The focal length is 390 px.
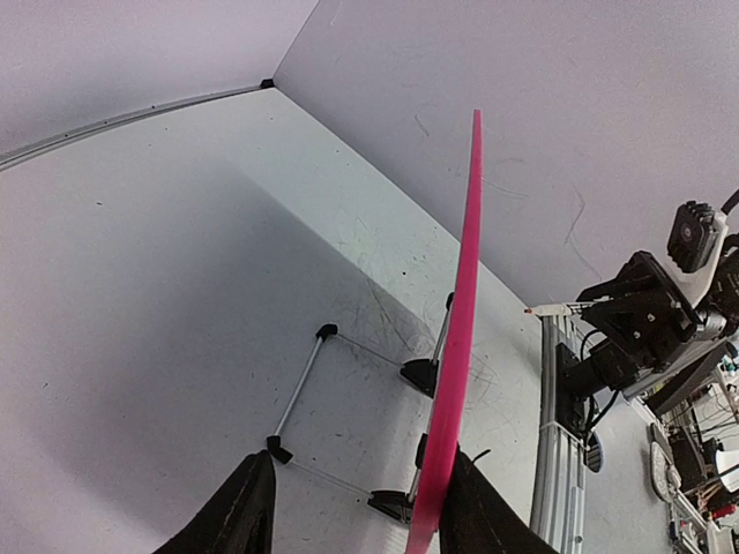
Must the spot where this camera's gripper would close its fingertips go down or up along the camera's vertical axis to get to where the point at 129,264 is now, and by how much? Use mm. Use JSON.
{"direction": "up", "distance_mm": 56}

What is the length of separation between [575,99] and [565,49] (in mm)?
89

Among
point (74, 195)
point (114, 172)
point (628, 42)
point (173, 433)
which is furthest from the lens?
point (628, 42)

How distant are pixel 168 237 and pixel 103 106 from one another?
9.15 inches

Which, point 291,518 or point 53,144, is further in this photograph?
point 53,144

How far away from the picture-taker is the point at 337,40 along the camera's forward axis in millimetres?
653

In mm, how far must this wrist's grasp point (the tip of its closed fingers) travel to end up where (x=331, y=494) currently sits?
244

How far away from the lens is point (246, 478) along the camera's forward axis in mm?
79

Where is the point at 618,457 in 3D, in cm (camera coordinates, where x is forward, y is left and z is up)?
(58.0, -49.4, -35.8)

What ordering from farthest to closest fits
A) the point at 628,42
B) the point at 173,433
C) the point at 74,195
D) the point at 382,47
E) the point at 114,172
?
the point at 382,47, the point at 628,42, the point at 114,172, the point at 74,195, the point at 173,433

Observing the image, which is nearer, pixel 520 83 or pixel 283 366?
pixel 283 366

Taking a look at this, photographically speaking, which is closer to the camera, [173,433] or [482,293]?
[173,433]

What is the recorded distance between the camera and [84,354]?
9.64 inches

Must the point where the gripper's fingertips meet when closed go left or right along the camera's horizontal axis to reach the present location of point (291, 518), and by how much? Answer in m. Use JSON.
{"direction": "left", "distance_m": 0.053}

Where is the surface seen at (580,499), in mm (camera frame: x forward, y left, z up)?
(438, -317, -330)

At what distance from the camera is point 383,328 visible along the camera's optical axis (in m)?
0.46

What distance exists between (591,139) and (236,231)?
0.59 meters

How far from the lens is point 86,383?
0.764 feet

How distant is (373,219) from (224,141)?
24.9 centimetres

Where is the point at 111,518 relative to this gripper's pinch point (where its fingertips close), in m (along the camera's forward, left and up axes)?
(0.095, 0.165, -0.113)

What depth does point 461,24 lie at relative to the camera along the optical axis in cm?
56.6

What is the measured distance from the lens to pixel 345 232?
1.747ft

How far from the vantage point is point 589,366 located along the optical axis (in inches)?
22.24

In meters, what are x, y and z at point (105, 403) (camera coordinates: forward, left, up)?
(0.235, 0.185, -0.097)

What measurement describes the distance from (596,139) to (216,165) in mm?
607

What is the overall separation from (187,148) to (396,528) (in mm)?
489

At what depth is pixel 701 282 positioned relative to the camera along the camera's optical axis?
0.25 m
